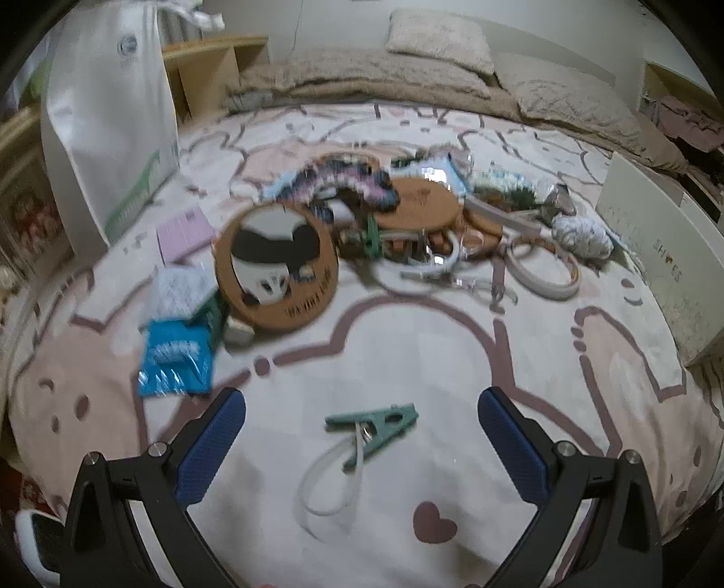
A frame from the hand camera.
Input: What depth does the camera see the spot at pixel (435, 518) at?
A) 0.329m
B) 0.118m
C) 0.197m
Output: B
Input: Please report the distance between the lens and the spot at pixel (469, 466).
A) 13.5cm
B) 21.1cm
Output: A
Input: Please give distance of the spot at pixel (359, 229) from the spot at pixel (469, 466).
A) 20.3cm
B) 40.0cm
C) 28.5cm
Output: A
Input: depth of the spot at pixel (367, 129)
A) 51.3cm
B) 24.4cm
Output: A
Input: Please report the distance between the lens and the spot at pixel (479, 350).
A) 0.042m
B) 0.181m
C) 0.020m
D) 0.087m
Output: B
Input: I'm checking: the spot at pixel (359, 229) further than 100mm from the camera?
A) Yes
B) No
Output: A
